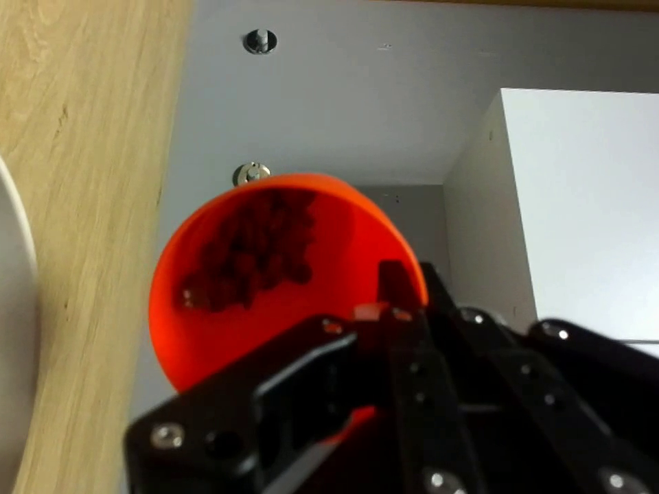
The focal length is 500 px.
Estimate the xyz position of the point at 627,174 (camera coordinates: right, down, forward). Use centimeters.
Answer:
(37.1, -9.0, 64.7)

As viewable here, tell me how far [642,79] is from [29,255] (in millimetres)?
1048

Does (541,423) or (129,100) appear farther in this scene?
(129,100)

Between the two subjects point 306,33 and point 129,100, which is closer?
point 129,100

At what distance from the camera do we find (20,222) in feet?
0.528

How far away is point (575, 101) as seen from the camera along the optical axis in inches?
26.71

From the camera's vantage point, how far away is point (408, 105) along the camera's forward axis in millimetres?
876

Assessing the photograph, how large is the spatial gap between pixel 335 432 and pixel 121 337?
0.420 m

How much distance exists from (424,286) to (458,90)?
82.0 centimetres

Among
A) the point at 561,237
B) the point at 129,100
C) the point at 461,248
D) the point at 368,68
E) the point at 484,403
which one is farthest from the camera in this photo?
the point at 368,68

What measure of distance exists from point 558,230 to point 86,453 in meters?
0.554

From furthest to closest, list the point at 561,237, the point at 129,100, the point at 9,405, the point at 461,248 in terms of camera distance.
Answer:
the point at 461,248
the point at 561,237
the point at 129,100
the point at 9,405

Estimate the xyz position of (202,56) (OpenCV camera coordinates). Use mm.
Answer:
(-224, -334, 876)

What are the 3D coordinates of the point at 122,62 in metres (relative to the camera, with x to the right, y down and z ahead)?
(-0.193, -0.173, 0.462)

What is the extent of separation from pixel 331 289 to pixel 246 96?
2.346 ft

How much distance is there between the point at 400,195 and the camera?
85.9cm

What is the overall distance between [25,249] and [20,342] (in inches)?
1.41

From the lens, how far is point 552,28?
949 mm

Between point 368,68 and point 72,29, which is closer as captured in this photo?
point 72,29

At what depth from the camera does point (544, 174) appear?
2.110 feet

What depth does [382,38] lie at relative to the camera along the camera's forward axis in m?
0.916

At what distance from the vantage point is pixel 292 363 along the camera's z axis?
105 mm

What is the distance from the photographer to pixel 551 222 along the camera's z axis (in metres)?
0.623
